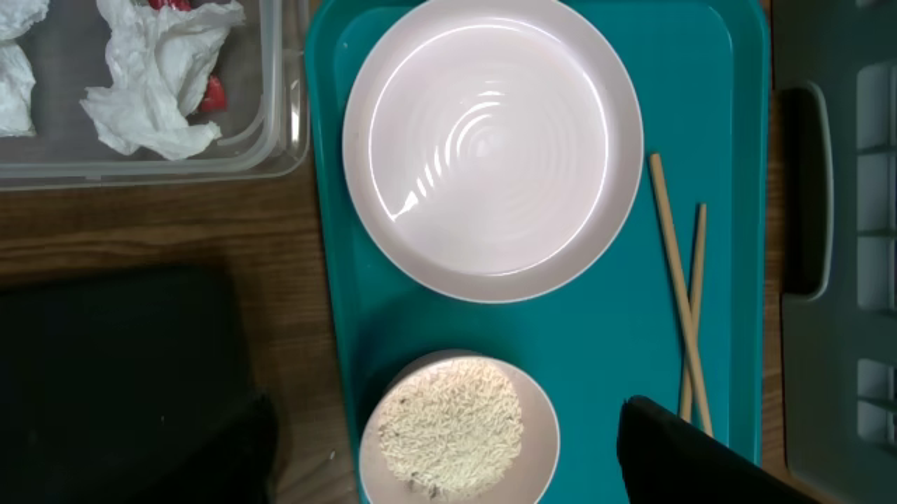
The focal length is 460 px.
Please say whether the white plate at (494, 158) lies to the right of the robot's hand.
yes
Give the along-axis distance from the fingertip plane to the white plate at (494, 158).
0.215m
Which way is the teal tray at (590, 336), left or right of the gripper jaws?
right
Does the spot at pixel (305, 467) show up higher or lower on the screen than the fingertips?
lower
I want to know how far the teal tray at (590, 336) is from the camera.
0.325m
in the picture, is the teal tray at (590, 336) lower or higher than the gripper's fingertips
higher
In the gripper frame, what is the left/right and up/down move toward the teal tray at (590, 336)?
0.100m right, then 0.124m down
